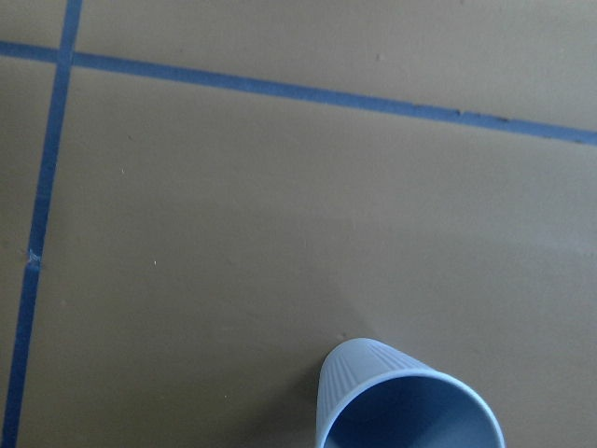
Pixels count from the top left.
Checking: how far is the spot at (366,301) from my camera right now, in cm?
29.2

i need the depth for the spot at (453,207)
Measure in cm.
29.7

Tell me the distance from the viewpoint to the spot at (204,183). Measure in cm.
28.8

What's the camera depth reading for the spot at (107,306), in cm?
28.3

